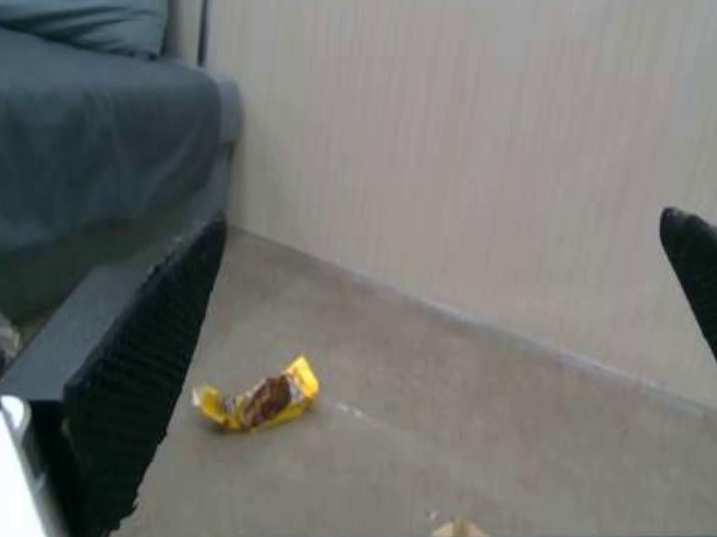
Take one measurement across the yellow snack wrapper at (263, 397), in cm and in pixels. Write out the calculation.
Actual size: about 16.8 cm
Endpoints: (206, 415), (317, 382)
Size in pixels = sqrt((317 - 206)^2 + (415 - 382)^2) = 116 px
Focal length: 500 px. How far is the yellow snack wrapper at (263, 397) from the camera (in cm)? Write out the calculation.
Distance = focal length * actual size / size in pixels = 500 * 16.8 / 116 = 72.4 cm
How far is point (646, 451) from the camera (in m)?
0.865
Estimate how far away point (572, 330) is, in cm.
110.2
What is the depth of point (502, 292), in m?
1.134
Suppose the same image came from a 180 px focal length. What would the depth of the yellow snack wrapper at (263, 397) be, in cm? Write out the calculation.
Distance = focal length * actual size / size in pixels = 180 * 16.8 / 116 = 26.1 cm
